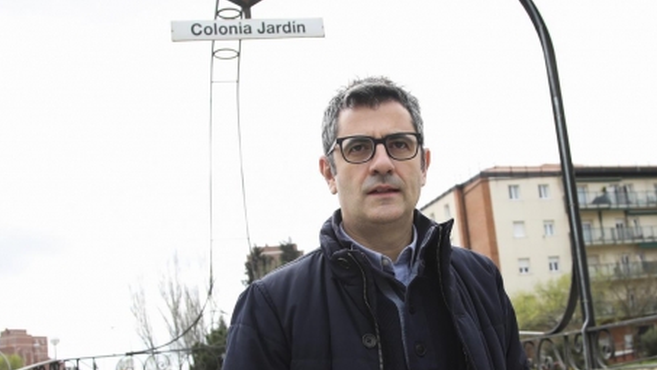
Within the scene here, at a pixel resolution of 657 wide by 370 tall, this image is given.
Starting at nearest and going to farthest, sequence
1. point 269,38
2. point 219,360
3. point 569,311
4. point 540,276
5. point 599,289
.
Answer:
point 269,38 → point 569,311 → point 219,360 → point 599,289 → point 540,276

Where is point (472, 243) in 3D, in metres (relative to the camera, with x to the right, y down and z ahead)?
(11.02, 4.45, 59.41)

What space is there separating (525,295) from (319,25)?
50706 millimetres

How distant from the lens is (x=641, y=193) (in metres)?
64.0

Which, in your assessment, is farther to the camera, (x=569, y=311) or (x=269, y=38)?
(x=569, y=311)

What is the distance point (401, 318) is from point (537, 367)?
6.06 m

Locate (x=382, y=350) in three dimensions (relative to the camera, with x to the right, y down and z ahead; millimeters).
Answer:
(136, 414, 1965)

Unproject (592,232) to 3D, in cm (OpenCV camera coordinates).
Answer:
(2141, 390, 6205)

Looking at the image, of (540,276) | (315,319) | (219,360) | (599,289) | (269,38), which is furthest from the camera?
(540,276)

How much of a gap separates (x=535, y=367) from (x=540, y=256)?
53488 mm

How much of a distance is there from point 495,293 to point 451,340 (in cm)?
35

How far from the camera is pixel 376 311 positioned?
79.8 inches

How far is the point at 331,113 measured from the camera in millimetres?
2325

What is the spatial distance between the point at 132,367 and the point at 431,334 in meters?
10.7

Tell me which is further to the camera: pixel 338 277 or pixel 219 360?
pixel 219 360

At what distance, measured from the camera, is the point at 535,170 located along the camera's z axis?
59944 mm

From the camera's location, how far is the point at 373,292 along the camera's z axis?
2014 mm

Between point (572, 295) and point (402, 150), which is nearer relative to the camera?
point (402, 150)

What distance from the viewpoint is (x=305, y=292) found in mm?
2103

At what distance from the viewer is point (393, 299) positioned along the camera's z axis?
2068 millimetres

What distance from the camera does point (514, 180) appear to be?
58911mm

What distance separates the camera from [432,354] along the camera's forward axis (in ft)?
6.54

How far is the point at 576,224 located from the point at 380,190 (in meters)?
5.80
